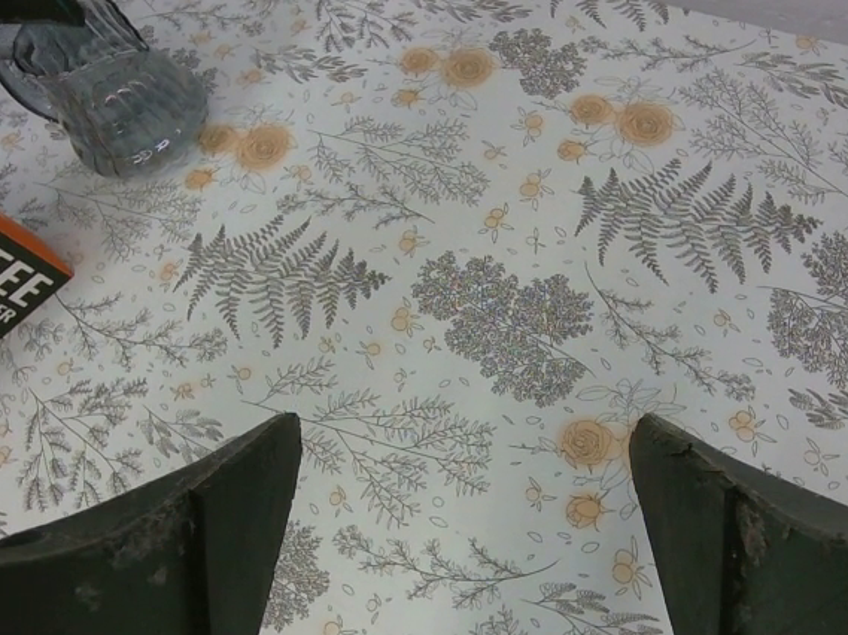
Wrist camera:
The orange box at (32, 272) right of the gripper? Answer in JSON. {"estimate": false}
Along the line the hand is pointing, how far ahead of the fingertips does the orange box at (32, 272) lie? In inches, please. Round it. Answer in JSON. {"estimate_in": 9}
